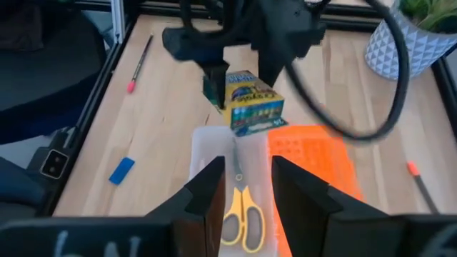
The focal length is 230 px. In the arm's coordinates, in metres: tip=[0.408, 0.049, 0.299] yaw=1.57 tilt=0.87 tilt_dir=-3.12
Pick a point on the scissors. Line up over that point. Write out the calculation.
Scissors: pixel (241, 210)
Where the gripper would land: (239, 229)
Offset right in the image: about 0.004 m
Offset up in the image: about 0.030 m
Image right, in the arm's axes = (cos(yaw), sin(yaw)) = (cos(1.57), sin(1.57)) = (0.001, 1.000)
Image up, in the arm's axes = (-sin(yaw), cos(yaw)) = (-1.000, 0.001)
Move = offset right * image right + offset up * image up = 0.004 * (0.001, 1.000) + 0.030 * (-1.000, 0.001) = (-0.030, 0.004) m
New position = tip + move = (0.408, 0.049) + (-0.030, 0.004) = (0.378, 0.053) m
Distance to move = sqrt((-0.030)^2 + 0.004^2) = 0.030 m
Lined up to begin with (within 0.02 m)? 0.030 >= 0.02, so no
